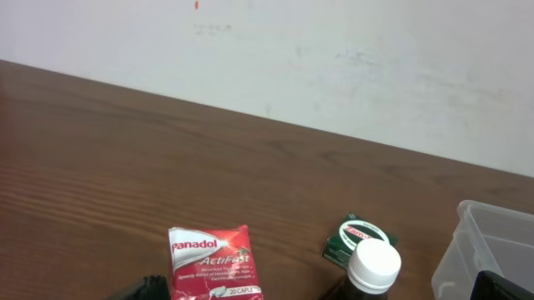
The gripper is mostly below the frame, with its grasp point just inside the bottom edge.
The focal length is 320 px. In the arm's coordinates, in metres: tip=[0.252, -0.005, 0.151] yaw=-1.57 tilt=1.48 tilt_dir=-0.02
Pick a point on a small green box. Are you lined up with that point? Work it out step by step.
Small green box: at (355, 229)
Spot straight below the gripper: below the image
Error right in the image ≈ 0.082 m
Error up in the image ≈ 0.204 m
Image right, in the arm's axes = (cos(yaw), sin(yaw)) = (cos(-1.57), sin(-1.57)) = (0.001, -1.000)
Image up, in the arm's axes = (-sin(yaw), cos(yaw)) = (1.000, 0.001)
Move = error right * image right + error up * image up = 0.082 * (0.001, -1.000) + 0.204 * (1.000, 0.001) = (0.204, -0.082) m
Target = tip + move = (0.252, -0.005) + (0.204, -0.082) = (0.456, -0.087) m
Length of the move = sqrt(0.204^2 + (-0.082)^2) = 0.220 m
Lined up (within 0.02 m)? 0.220 >= 0.02, so no
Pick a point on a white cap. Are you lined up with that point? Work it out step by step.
White cap: at (375, 259)
Spot straight below the gripper: below the image
Error right in the image ≈ 0.053 m
Error up in the image ≈ 0.076 m
Image right, in the arm's axes = (cos(yaw), sin(yaw)) = (cos(-1.57), sin(-1.57)) = (0.001, -1.000)
Image up, in the arm's axes = (-sin(yaw), cos(yaw)) = (1.000, 0.001)
Move = error right * image right + error up * image up = 0.053 * (0.001, -1.000) + 0.076 * (1.000, 0.001) = (0.076, -0.053) m
Target = tip + move = (0.252, -0.005) + (0.076, -0.053) = (0.328, -0.058) m
Length of the move = sqrt(0.076^2 + (-0.053)^2) = 0.093 m
Lined up (within 0.02 m)? 0.093 >= 0.02, so no
